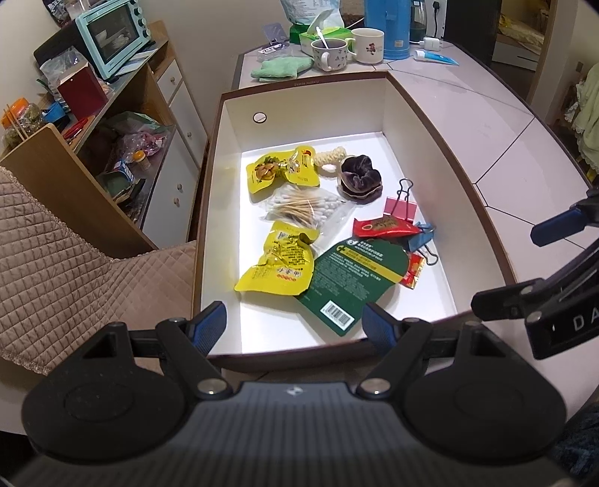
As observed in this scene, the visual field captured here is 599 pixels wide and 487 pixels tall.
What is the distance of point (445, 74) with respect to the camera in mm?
545

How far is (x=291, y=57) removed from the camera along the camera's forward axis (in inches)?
23.54

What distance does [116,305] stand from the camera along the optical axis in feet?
2.24

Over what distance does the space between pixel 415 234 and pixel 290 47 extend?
641 millimetres

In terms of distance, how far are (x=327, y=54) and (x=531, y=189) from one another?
49.5 cm

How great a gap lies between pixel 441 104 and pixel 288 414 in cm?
60.6

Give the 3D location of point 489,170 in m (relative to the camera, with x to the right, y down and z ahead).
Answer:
(0.321, -0.112, 0.368)

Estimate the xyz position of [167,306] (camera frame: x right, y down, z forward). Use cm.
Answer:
(-33.4, 18.1, 66.6)

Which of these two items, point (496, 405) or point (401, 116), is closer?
point (496, 405)

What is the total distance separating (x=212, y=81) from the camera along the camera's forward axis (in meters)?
1.23

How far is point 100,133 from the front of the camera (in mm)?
904

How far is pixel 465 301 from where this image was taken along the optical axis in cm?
24.1

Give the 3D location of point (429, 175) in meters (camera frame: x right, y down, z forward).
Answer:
(0.157, -0.073, 0.290)

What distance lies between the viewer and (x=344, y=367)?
255 mm

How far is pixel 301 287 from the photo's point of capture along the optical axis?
0.27m

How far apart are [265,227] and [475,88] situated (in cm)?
61.8

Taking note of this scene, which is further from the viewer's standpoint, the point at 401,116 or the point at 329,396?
the point at 401,116

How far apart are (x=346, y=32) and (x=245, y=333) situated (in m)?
0.75

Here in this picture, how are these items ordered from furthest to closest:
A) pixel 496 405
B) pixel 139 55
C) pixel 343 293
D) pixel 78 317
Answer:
1. pixel 139 55
2. pixel 78 317
3. pixel 343 293
4. pixel 496 405

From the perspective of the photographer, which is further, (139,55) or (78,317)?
(139,55)

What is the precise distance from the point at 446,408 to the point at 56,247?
2.773 feet

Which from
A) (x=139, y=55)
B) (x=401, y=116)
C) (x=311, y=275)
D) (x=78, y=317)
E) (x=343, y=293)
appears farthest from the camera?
(x=139, y=55)

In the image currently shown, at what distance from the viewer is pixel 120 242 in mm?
787
